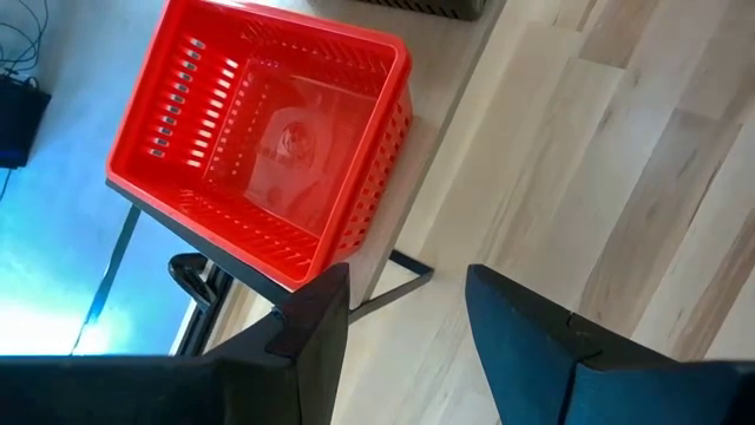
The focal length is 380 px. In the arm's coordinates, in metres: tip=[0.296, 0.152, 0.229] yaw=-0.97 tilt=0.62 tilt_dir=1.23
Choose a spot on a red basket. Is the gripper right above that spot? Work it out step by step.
Red basket: at (268, 119)
Going straight down, the gripper lands at: (502, 273)
Gap right in the image ≈ -0.126 m
Gap up in the image ≈ 0.101 m
Image right, in the arm's axes = (cos(yaw), sin(yaw)) = (cos(-0.97), sin(-0.97)) = (0.565, -0.825)
Image up, in the arm's axes = (-sin(yaw), cos(yaw)) = (0.825, 0.565)
Move = gap right × image right + gap up × image up = -0.126 × (0.565, -0.825) + 0.101 × (0.825, 0.565) = (0.012, 0.161) m
Goal = tip + move = (0.296, 0.152) + (0.012, 0.161) = (0.308, 0.313) m
Length of the move = √(0.012² + 0.161²) = 0.161 m
Lined up (within 0.02 m)? 0.161 ≥ 0.02, so no
